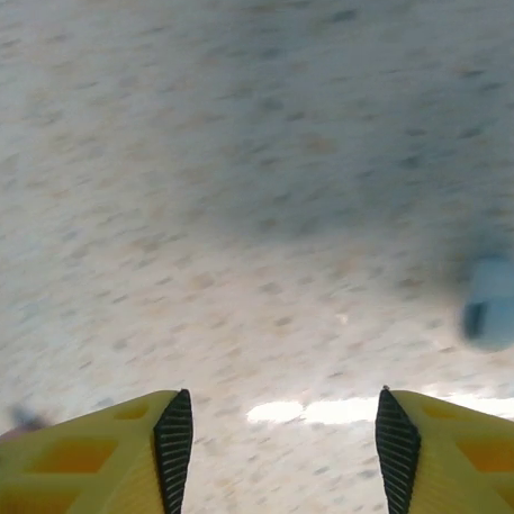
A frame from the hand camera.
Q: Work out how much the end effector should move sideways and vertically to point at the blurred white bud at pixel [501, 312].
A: 5.4 cm right; 0.9 cm up
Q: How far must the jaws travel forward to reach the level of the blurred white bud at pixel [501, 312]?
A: 2.3 cm
